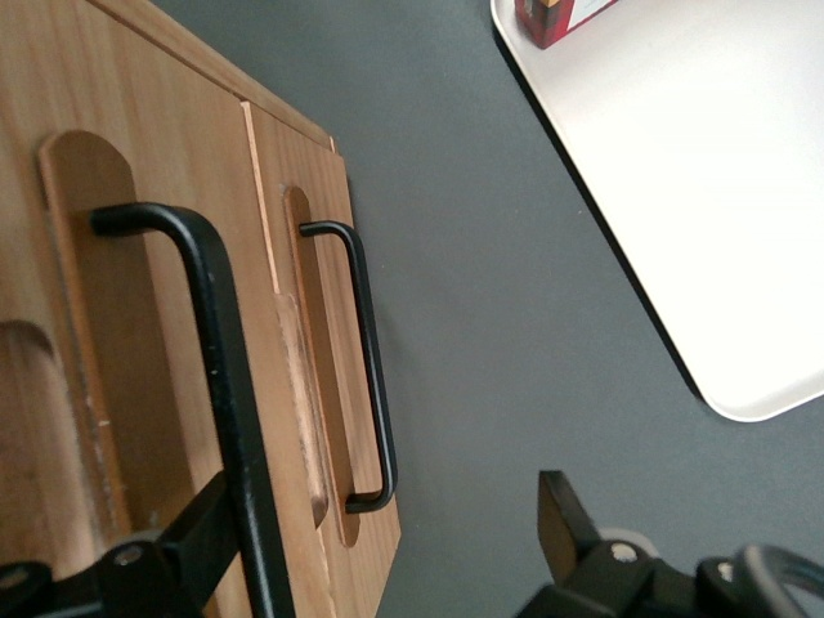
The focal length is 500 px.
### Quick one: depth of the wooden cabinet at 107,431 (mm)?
127 mm

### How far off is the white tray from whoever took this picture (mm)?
352 mm

